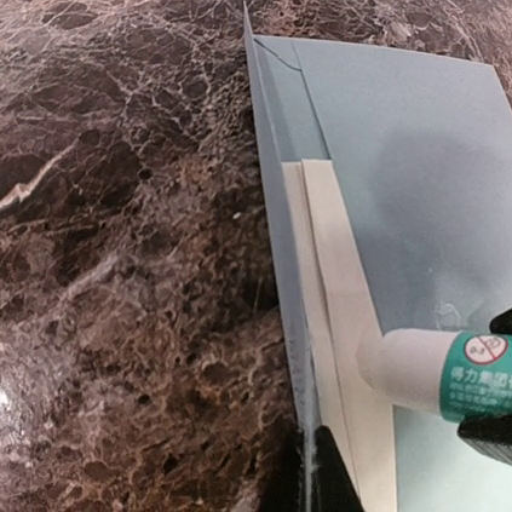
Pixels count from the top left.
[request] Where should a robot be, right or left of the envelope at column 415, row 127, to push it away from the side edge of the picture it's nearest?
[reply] right
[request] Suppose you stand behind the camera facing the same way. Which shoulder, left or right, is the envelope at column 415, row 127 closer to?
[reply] right
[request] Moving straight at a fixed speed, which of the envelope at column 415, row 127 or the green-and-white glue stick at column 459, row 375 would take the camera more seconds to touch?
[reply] the envelope
